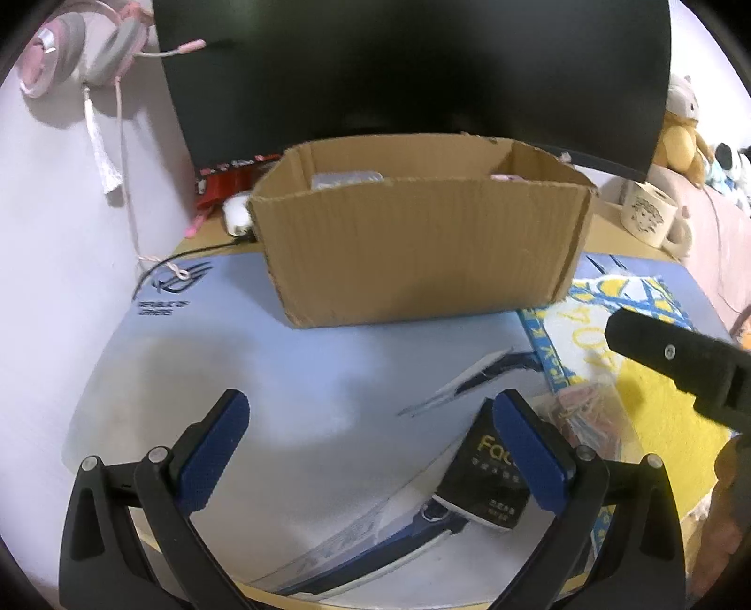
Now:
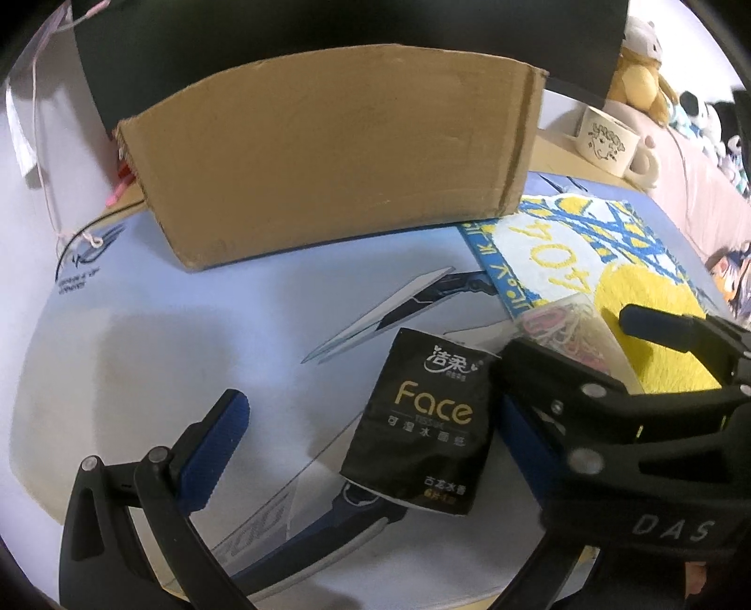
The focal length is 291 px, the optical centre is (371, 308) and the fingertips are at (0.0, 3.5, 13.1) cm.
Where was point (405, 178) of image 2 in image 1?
[485, 278]
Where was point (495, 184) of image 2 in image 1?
[550, 281]
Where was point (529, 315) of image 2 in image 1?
[564, 390]
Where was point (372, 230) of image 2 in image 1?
[453, 313]
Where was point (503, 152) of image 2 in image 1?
[560, 257]
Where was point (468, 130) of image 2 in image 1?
[535, 242]
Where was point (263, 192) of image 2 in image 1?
[377, 279]
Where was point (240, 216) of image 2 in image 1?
[354, 294]
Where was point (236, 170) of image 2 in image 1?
[358, 260]
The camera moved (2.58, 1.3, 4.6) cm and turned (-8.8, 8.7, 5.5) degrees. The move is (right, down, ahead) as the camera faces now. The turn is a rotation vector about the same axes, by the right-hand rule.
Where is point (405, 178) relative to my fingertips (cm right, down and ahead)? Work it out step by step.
Same point in image 1: (485, 278)
Lens distortion: too large to triangulate
Depth ≈ 13.6 cm
Right of the camera ≈ 1.7 cm
Down from the camera ≈ -6.6 cm
From the fingertips = (right, down, depth) − fingertips = (1.7, -6.6, 13.6) − (0.0, 3.5, 13.1) = (1.7, -10.1, 0.5) cm
Would closing now pinch that exact spot? no
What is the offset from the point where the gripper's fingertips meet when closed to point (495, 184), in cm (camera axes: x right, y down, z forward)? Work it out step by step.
Same point in image 1: (550, 281)
Lens distortion: too large to triangulate
Depth ≈ 14.6 cm
Right of the camera ≈ 7.2 cm
Down from the camera ≈ -7.2 cm
From the fingertips = (right, down, depth) − fingertips = (7.2, -7.2, 14.6) − (0.0, 3.5, 13.1) = (7.2, -10.7, 1.5) cm
Would closing now pinch that exact spot? no
